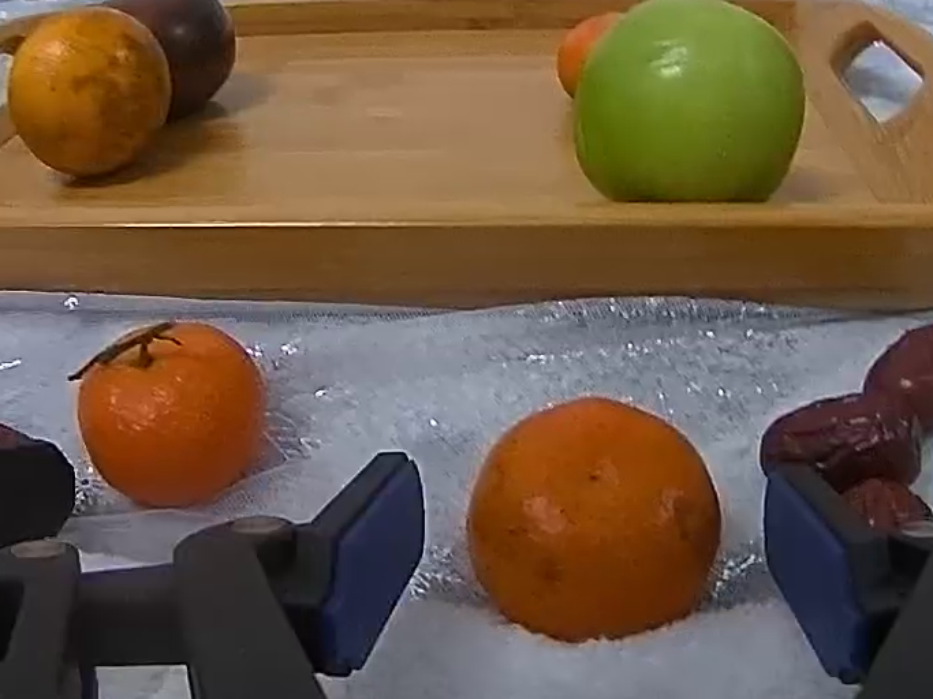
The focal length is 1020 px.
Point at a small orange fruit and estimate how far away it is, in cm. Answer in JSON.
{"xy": [594, 509], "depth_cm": 15.1}
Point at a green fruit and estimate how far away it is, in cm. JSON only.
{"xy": [693, 90], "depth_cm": 23.7}
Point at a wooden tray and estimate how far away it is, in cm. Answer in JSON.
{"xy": [383, 153], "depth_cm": 32.0}
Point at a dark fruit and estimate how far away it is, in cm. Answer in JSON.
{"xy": [185, 17], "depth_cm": 33.6}
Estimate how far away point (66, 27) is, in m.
0.280
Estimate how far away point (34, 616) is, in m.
0.072
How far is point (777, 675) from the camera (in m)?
0.140
